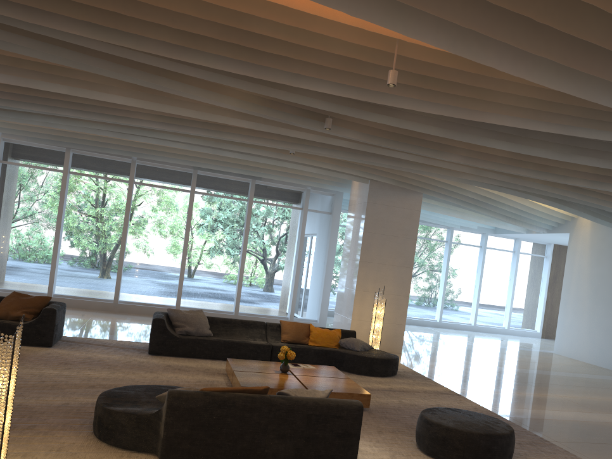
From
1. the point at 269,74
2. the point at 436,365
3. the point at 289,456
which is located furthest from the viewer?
the point at 436,365

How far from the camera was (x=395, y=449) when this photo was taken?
5412 millimetres

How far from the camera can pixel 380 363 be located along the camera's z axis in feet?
29.3

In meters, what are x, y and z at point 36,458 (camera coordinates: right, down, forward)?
(-2.03, 1.73, 4.24)

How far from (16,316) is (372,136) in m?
5.81

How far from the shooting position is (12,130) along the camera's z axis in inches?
488

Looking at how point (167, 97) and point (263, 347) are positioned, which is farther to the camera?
point (263, 347)

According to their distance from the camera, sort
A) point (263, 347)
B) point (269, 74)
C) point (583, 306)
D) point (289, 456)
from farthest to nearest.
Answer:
point (583, 306) → point (263, 347) → point (269, 74) → point (289, 456)

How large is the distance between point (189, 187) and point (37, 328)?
19.9ft

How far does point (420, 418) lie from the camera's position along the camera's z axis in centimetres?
552

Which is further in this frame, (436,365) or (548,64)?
(436,365)

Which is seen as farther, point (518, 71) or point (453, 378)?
point (453, 378)

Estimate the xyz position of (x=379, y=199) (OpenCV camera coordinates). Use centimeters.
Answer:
(157, -64, 1192)

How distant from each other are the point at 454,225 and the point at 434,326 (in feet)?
11.7

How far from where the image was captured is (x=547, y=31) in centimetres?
442

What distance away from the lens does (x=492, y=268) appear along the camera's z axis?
782 inches

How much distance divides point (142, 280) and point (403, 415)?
834cm

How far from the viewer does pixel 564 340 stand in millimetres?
15370

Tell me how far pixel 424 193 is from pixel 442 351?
3878 millimetres

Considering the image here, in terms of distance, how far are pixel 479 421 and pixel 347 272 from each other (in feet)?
23.3

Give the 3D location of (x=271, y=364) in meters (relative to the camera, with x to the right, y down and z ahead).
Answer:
(-0.49, 1.91, 7.83)

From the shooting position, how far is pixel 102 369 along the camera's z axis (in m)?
7.28

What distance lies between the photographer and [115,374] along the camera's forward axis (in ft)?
23.3
